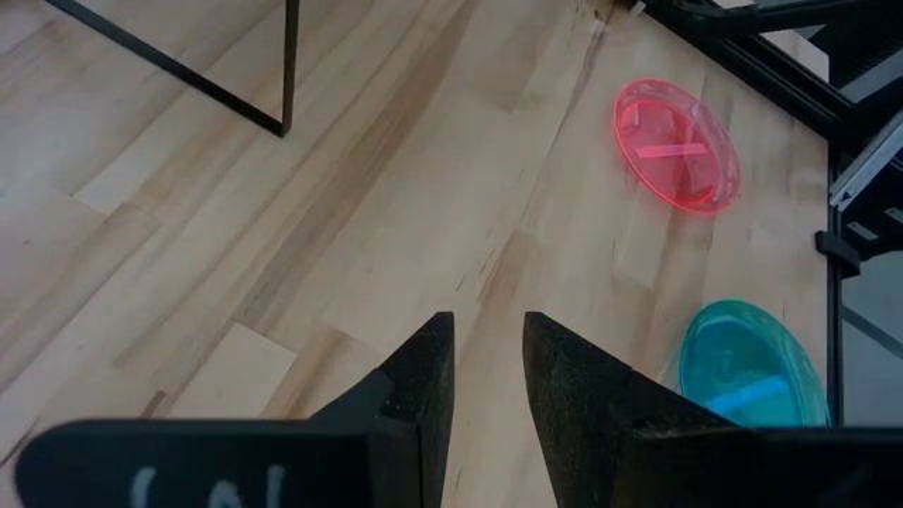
In normalised coordinates running from -1 at the right edge to +1 at the left edge, is the black frame rail @ (277, 126)'s horizontal coordinate positive or negative?
positive
Would turning the camera left reduce the error in centring the black frame rail @ (277, 126)?
yes
